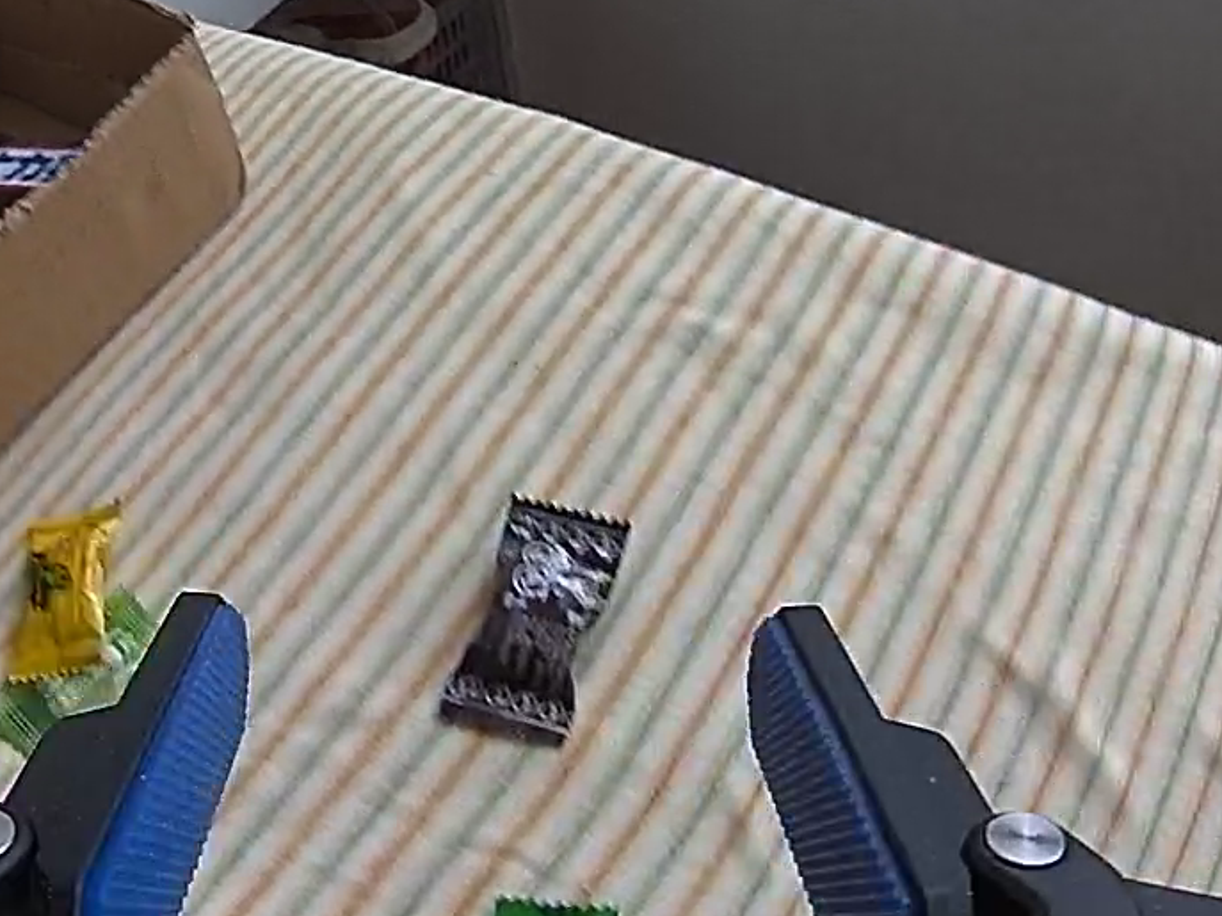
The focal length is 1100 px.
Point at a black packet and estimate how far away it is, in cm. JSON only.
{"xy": [555, 564], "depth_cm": 23.5}
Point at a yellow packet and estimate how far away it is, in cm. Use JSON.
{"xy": [61, 635], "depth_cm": 24.0}
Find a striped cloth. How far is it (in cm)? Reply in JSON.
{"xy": [1208, 612], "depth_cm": 20.7}
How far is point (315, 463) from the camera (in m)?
0.27
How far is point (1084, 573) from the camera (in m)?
0.22
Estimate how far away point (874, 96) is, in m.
0.74
